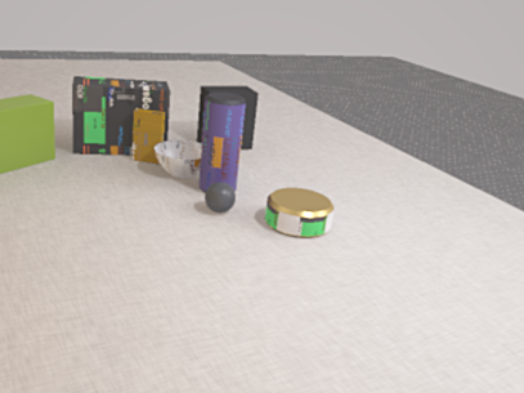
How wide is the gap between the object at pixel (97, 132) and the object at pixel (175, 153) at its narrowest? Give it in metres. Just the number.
0.03

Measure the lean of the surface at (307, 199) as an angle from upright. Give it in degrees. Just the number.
90

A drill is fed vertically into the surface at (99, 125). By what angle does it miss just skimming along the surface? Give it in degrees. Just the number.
0

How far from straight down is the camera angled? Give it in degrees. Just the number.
67

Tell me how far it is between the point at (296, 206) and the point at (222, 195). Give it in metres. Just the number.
0.10

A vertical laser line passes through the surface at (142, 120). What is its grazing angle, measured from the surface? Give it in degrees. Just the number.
0

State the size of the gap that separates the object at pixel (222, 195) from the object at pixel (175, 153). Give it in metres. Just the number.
0.07

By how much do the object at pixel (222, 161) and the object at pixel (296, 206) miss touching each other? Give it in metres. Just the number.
0.07

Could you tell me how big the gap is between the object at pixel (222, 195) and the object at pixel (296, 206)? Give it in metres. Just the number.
0.04

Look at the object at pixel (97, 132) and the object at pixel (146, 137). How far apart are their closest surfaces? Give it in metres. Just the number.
0.01

